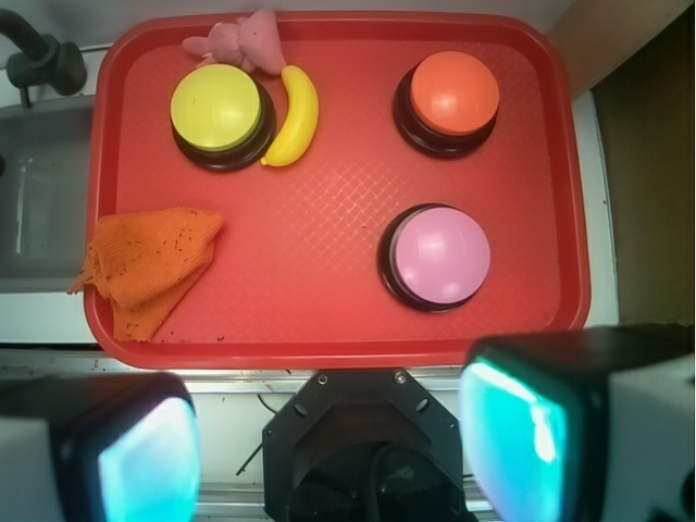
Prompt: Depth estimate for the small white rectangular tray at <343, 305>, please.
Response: I don't see the small white rectangular tray anywhere in the frame.

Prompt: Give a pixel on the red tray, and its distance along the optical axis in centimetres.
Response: <325, 303>, 28.8 cm

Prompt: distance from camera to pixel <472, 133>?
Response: 28.4 cm

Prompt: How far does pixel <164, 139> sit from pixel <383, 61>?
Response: 20.1 cm

